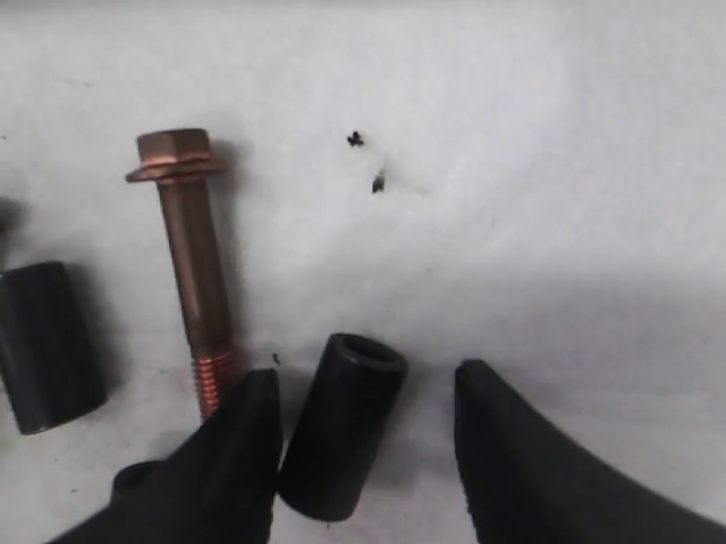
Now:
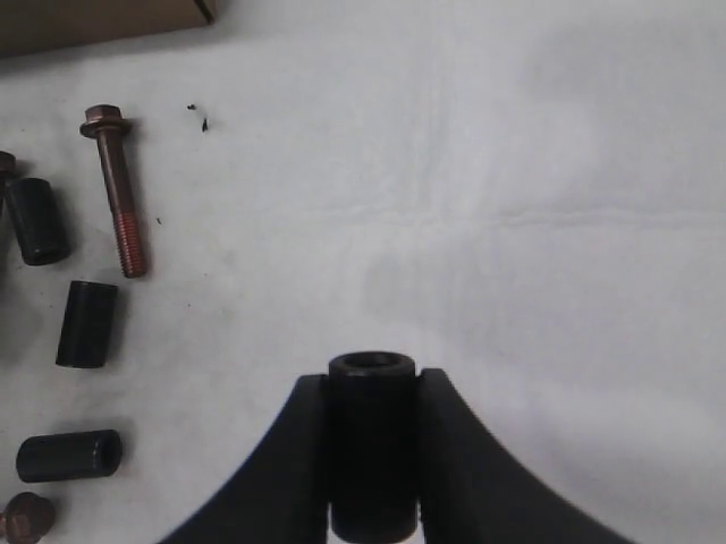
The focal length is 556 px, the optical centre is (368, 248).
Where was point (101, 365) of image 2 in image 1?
out of view
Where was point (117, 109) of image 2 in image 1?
[202, 134]
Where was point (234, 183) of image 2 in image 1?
[428, 304]
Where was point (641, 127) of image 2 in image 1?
out of view
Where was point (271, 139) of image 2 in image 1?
[513, 226]
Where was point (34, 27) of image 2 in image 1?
out of view
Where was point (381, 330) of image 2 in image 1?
out of view
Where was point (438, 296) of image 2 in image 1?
out of view
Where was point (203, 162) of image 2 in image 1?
[368, 254]
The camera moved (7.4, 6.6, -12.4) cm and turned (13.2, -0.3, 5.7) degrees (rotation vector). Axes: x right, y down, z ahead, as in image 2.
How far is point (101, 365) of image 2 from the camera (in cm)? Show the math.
Same point in image 1: out of view, so can't triangulate
Depth by eye ≈ 22.7 cm
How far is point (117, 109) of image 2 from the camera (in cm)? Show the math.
Same point in image 1: (202, 134)
Lens distortion: small
With the camera's turn undone = (202, 134) rotated by (-13.2, 0.3, -5.7) degrees = (204, 280)
Disparity in y = 280 - 109 = 171 px
Pixels from centre = 280 - 248 = 32 px
Depth = (focal length * move down - pixels from centre * move ahead) / disparity = (556 * 6.6 - 32 * (-12.4)) / 171 = (3669.6 - (-396.8)) / 171 = 4066.4 / 171 = 23.8 cm
